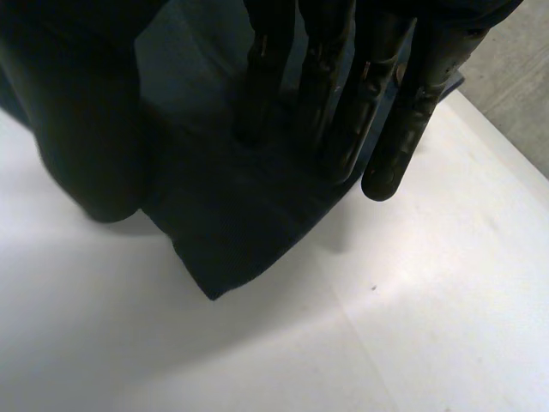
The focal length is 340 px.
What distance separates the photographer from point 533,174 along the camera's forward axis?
1.594ft

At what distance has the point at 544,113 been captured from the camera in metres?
0.510

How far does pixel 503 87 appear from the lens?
1.799ft

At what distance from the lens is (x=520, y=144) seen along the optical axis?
1.752ft

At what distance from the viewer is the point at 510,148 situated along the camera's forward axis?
1.695ft

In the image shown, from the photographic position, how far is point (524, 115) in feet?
1.736
